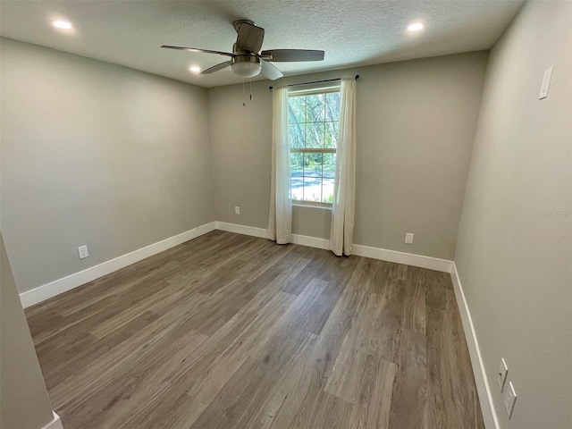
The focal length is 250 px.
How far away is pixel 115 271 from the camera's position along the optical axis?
298 centimetres

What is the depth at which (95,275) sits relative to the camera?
9.20 feet

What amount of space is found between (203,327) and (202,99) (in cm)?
335

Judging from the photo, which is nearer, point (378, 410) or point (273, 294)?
point (378, 410)

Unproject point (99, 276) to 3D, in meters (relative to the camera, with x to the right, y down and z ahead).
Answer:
(-2.11, 0.70, 2.84)

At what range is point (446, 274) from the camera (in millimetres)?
2861

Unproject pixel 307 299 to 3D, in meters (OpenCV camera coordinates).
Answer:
(0.20, 0.82, 2.42)

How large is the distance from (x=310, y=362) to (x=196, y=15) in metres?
2.52

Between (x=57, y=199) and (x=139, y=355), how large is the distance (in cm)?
178

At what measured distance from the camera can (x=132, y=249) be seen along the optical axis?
10.4ft

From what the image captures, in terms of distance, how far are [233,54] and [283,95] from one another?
1.59 metres

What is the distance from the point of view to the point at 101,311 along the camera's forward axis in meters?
2.25

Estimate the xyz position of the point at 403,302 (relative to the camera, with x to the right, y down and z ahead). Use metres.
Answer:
(1.10, 0.83, 2.36)

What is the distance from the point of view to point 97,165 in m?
2.73

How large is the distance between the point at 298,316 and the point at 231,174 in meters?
2.69

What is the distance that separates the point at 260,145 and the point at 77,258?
2.62 meters

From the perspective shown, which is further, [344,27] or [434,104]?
[434,104]

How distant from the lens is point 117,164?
2918 mm

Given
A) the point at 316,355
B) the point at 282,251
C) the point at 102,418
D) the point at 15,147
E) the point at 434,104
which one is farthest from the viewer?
the point at 282,251

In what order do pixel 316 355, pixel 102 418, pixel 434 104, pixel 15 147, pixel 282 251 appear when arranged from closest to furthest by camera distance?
1. pixel 102 418
2. pixel 316 355
3. pixel 15 147
4. pixel 434 104
5. pixel 282 251

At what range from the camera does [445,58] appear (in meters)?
2.54

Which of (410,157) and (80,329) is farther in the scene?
(410,157)

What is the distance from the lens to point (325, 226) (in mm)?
3559
